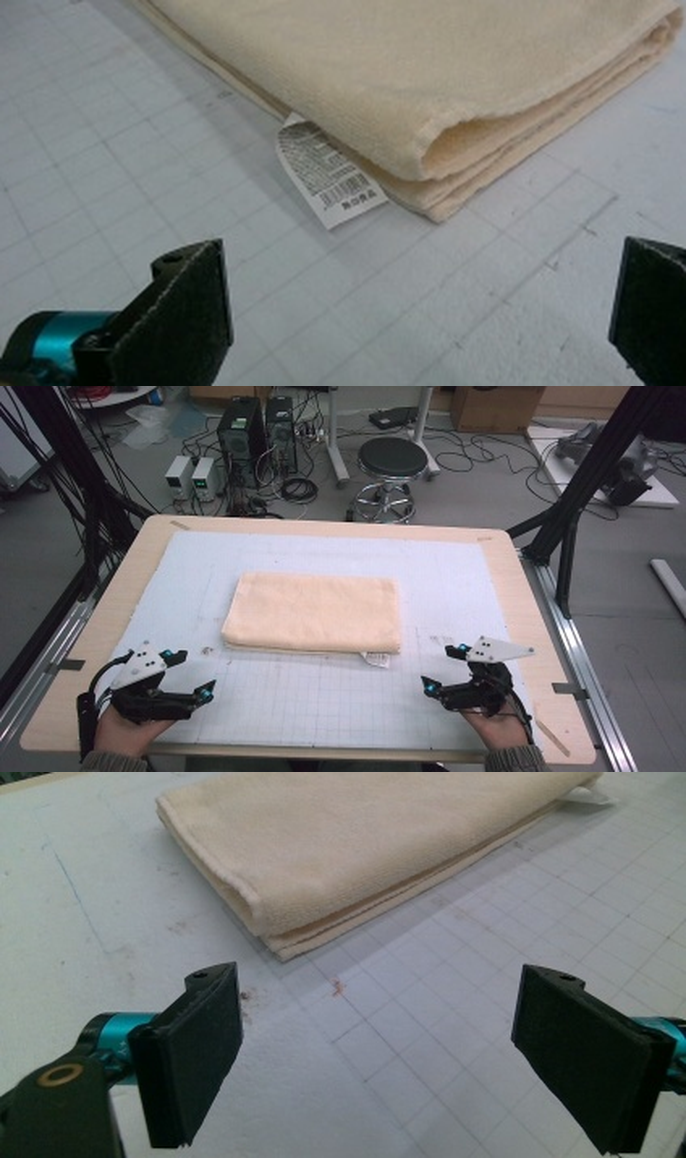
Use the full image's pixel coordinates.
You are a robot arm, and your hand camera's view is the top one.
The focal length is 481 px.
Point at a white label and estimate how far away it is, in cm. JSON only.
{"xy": [332, 182], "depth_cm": 19.8}
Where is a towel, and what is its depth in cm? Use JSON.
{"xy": [422, 58], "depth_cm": 21.7}
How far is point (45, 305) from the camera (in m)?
0.179
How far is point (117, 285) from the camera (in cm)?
18.2
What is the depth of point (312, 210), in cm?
19.9
